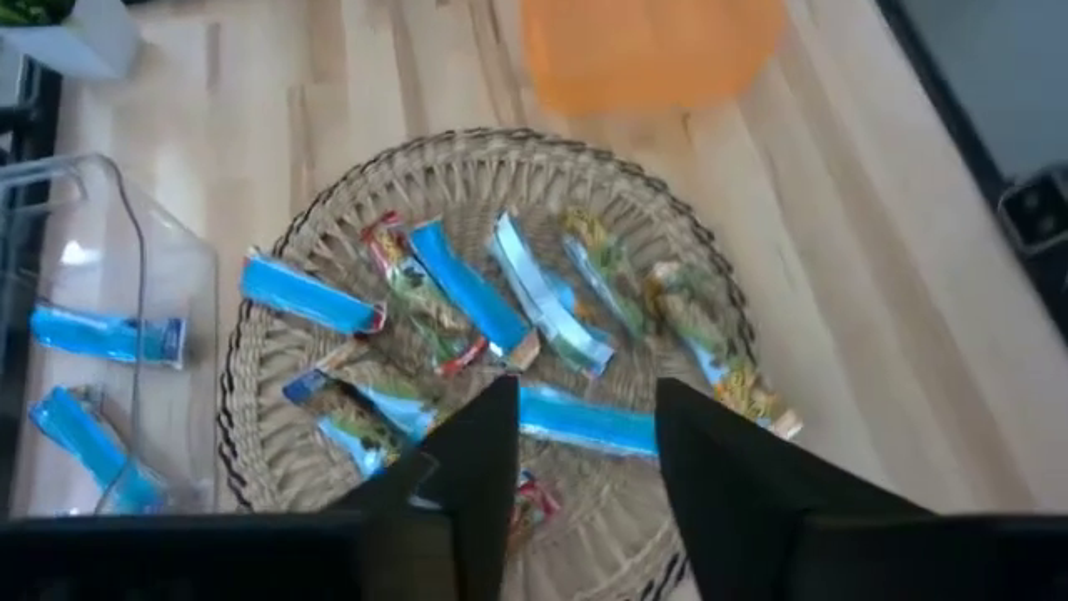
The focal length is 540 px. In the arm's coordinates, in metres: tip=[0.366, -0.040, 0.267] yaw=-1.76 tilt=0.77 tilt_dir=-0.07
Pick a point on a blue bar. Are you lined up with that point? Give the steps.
Blue bar: pixel (588, 423)
Where the gripper would land if it went straight down: (600, 495)
Gap right in the picture ≈ -0.006 m
Gap up in the picture ≈ 0.041 m
Picture right, in the arm's axes = (cos(yaw), sin(yaw)) = (cos(-1.76), sin(-1.76)) = (-0.188, -0.982)
Picture up, in the arm's axes = (-sin(yaw), cos(yaw)) = (0.982, -0.188)
Move = gap right * picture right + gap up * picture up = -0.006 * (-0.188, -0.982) + 0.041 * (0.982, -0.188) = (0.041, -0.002) m
New position = tip + move = (0.366, -0.040) + (0.041, -0.002) = (0.407, -0.042) m
Distance to move = sqrt(0.041^2 + (-0.002)^2) = 0.041 m
Lined up (within 0.02 m)? 0.041 >= 0.02, so no
